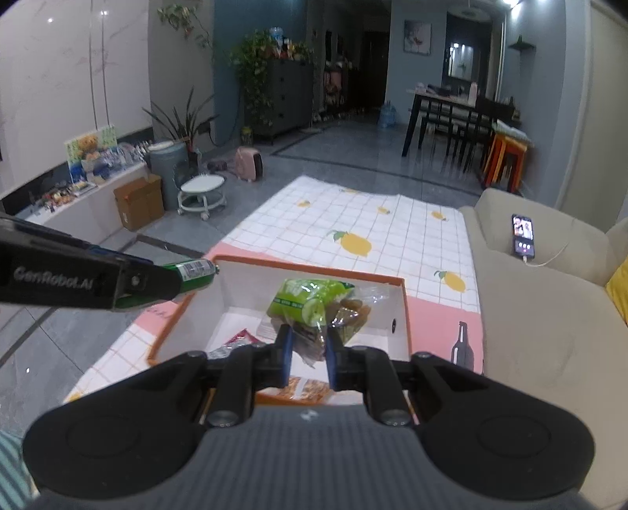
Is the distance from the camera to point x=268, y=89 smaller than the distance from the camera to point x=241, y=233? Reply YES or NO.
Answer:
NO
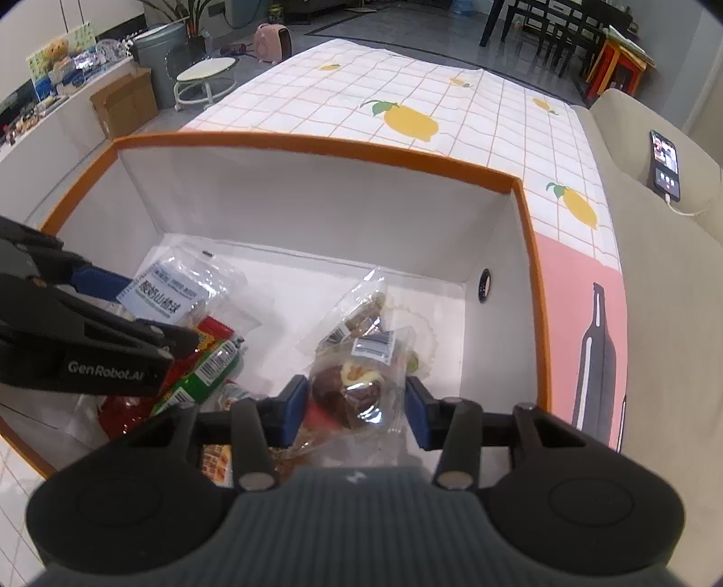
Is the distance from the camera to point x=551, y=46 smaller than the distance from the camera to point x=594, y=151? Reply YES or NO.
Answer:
NO
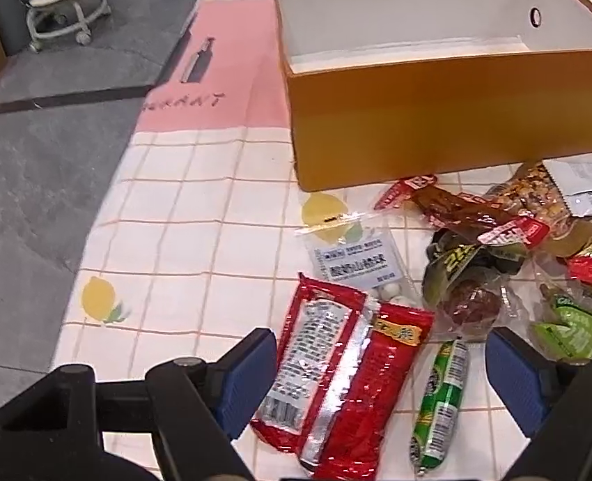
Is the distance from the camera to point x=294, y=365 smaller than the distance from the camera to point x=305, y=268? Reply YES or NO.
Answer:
YES
